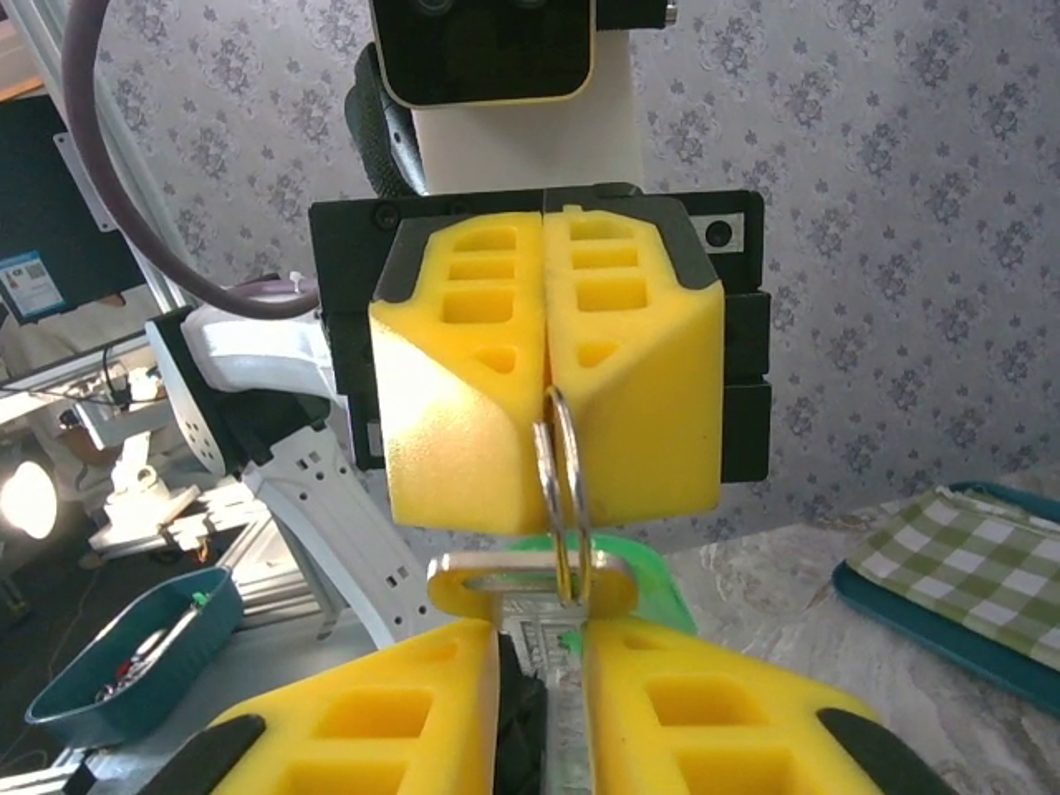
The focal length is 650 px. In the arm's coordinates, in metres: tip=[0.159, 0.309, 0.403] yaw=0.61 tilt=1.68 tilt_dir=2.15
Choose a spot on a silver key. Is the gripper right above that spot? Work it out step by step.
Silver key: pixel (530, 583)
Where the gripper would land: (539, 643)
Offset right in the picture ≈ 0.003 m
Offset up in the picture ≈ -0.007 m, after correcting for the viewing angle (in raw pixels, the point is above the landing spot)
Picture right, in the arm's axes = (cos(yaw), sin(yaw)) = (cos(0.61), sin(0.61)) = (0.820, 0.573)
Picture up, in the arm's axes = (-sin(yaw), cos(yaw)) = (-0.573, 0.820)
Move = offset right × picture right + offset up × picture up = 0.003 × (0.820, 0.573) + (-0.007) × (-0.573, 0.820) = (0.006, -0.004) m
Goal = tip + move = (0.159, 0.309) + (0.006, -0.004) = (0.165, 0.305) m
Length of the move = √(0.006² + (-0.004)²) = 0.007 m
Lined up (within 0.02 m)? 0.007 < 0.02, so yes
